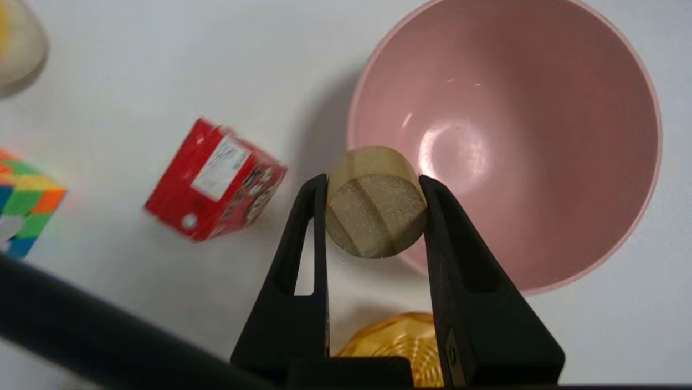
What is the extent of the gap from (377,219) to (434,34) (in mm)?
132

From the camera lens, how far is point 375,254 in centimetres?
11.8

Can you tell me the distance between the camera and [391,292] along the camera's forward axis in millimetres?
245

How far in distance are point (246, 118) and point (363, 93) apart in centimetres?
10.5

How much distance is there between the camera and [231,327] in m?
0.245

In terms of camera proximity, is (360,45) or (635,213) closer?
(635,213)

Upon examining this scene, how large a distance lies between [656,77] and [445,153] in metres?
0.157

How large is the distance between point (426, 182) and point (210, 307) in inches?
7.53

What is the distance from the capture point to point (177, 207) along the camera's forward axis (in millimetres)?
156

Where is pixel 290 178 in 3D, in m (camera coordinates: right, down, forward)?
(-0.039, -0.011, 0.246)

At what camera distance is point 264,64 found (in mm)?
247

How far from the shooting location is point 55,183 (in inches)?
9.62

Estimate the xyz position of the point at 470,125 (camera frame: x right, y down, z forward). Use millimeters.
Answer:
(83, -46, 238)

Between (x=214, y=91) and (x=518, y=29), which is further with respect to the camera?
(x=214, y=91)

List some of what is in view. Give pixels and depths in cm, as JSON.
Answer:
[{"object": "pink bowl", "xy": [627, 227], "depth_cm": 16.9}, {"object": "wooden cylinder", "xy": [374, 208], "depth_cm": 11.1}]

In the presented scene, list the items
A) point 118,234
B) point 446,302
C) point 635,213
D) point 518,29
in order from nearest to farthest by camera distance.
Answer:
1. point 446,302
2. point 635,213
3. point 518,29
4. point 118,234

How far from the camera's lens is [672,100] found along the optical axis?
0.245 m

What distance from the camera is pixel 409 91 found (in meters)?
0.225
